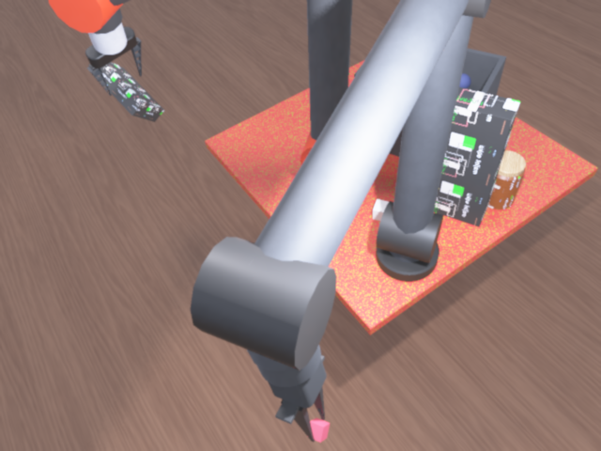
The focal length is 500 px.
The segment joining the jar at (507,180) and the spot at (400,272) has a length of 31.5 cm.
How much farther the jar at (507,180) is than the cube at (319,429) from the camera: 40.3 cm.
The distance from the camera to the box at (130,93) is 116.1 cm.
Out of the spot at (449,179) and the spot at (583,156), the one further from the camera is the spot at (583,156).
